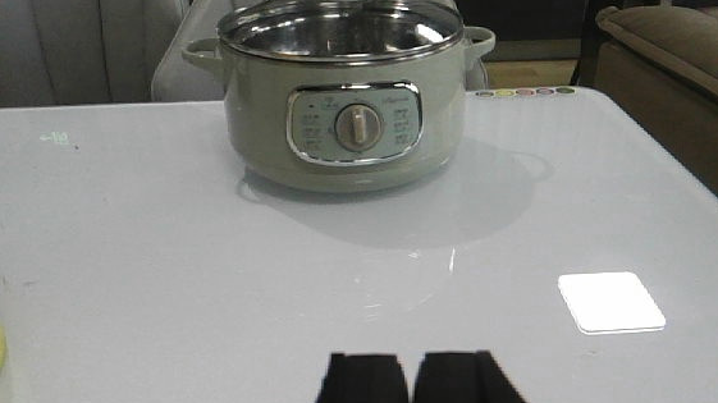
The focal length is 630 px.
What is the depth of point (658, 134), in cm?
142.5
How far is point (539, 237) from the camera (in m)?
0.554
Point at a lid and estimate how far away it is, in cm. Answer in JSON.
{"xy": [344, 21], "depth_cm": 60.3}
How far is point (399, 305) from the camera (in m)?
0.469
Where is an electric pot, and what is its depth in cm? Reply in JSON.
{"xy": [341, 77], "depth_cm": 52.9}
